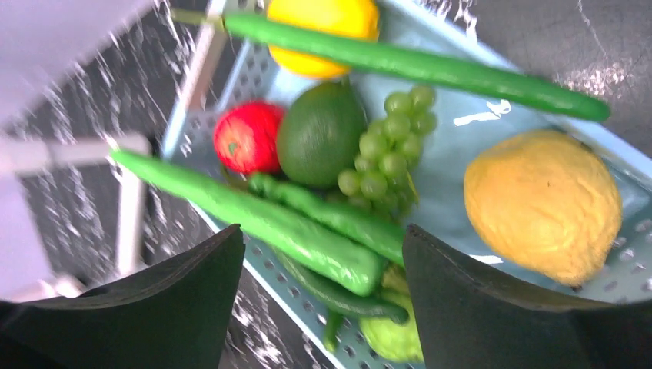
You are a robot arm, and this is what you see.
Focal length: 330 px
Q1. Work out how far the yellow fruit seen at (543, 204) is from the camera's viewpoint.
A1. 161 millimetres

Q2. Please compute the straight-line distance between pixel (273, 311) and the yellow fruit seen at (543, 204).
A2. 305 millimetres

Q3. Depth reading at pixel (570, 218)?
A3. 157 millimetres

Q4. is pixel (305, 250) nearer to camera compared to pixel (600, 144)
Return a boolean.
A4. false

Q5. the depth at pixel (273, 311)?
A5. 379 millimetres

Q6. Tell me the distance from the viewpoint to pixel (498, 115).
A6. 220 millimetres

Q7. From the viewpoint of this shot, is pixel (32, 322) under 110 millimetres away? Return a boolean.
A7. true

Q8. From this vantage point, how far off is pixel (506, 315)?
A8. 65 millimetres

